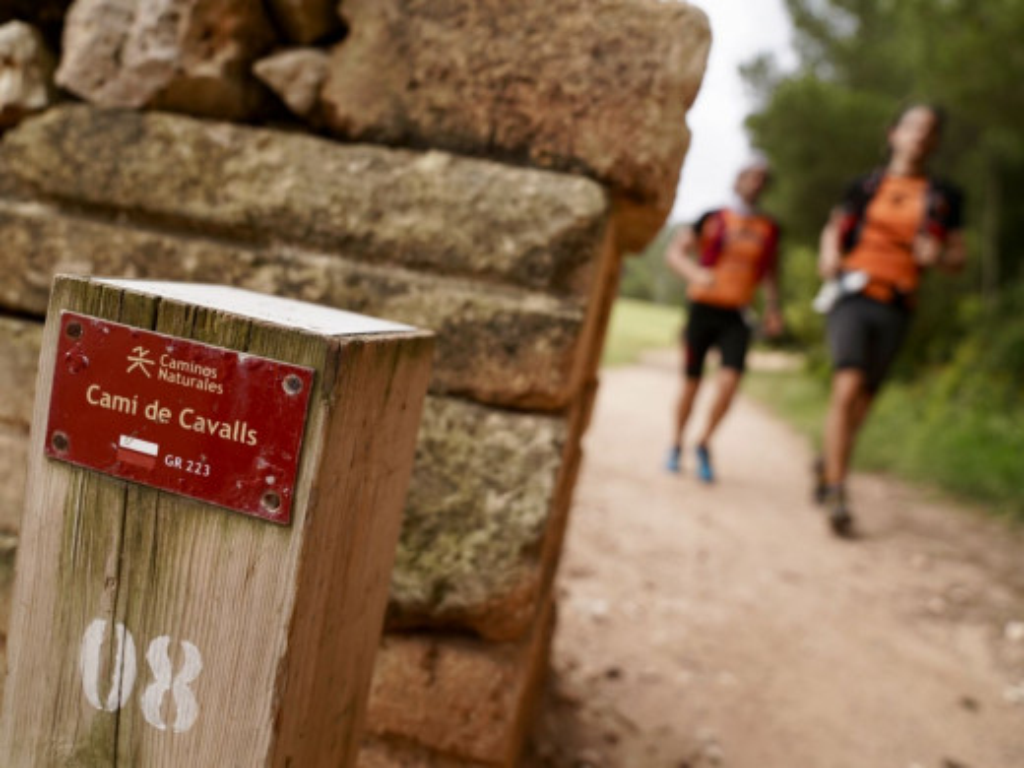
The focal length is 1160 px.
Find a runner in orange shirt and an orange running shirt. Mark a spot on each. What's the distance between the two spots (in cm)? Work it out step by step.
Runner in orange shirt: at (879, 282), depth ≈ 458.9 cm
Orange running shirt: at (891, 233), depth ≈ 456.4 cm
Offset across the image ≈ 19.5 cm
Depth offset = 458.9 − 456.4 = 2.5 cm
Straight-line distance = √(offset across the image² + depth offset²) = √(19.5² + 2.5²) = 19.7 cm
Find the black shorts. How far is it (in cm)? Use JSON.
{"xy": [867, 337], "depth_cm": 463.3}
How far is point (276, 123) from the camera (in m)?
2.722
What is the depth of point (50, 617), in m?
2.070
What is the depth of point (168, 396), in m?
2.001
